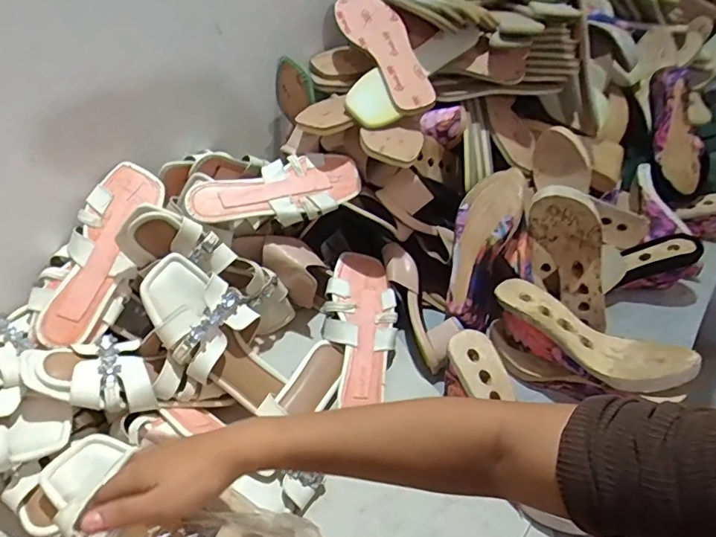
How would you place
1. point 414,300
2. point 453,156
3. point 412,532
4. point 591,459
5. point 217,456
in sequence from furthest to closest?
point 453,156 > point 414,300 > point 412,532 > point 217,456 > point 591,459

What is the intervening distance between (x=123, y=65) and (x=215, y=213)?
196mm

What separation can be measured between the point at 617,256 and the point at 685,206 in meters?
0.20

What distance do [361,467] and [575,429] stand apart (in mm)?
157

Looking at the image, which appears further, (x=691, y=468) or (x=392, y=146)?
(x=392, y=146)

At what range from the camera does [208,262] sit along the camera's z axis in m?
0.61

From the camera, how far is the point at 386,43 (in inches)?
28.74

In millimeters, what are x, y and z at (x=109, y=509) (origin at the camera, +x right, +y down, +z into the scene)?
(-176, 170, 362)

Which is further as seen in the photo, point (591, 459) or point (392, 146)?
point (392, 146)

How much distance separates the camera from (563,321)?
0.65 metres

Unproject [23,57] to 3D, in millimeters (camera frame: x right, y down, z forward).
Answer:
(-332, -209, 508)

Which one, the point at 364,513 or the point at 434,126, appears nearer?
the point at 364,513

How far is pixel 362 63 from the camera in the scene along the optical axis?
0.81m

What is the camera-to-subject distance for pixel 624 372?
585 mm

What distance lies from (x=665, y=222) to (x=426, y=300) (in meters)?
0.43

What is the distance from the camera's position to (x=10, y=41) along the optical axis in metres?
0.49

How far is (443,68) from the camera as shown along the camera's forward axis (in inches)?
31.07

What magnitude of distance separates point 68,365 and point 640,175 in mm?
910

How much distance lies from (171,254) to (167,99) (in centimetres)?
21.6

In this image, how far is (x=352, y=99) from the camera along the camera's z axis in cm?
73.2

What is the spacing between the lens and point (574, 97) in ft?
2.73

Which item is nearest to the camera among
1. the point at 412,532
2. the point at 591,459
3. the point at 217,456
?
the point at 591,459

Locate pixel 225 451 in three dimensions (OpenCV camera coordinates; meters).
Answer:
(-0.101, 0.140, 0.392)
